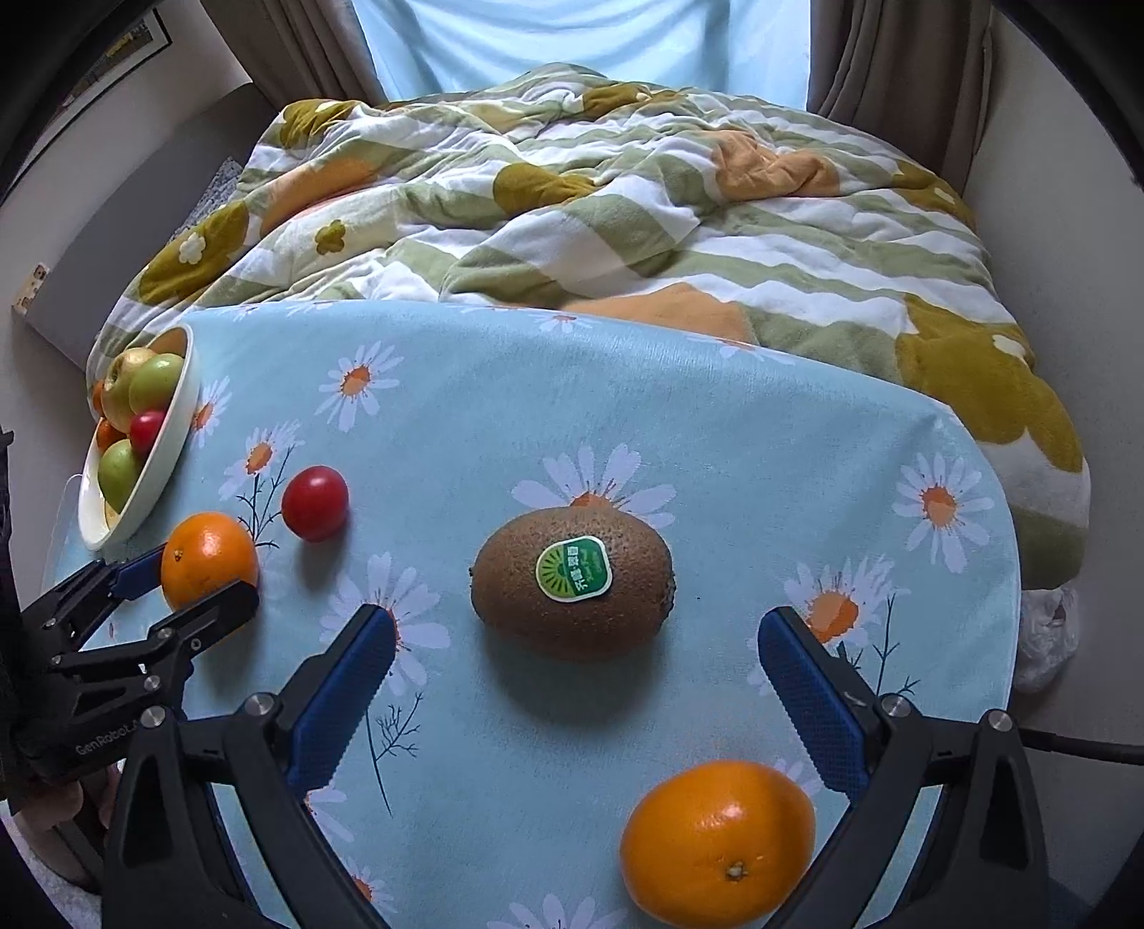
Write the position of the stickered kiwi relative to the camera as x, y, z, in centimetres, using the axes x right, y down, z forward.
Answer: (0.0, 2.6, 12.1)
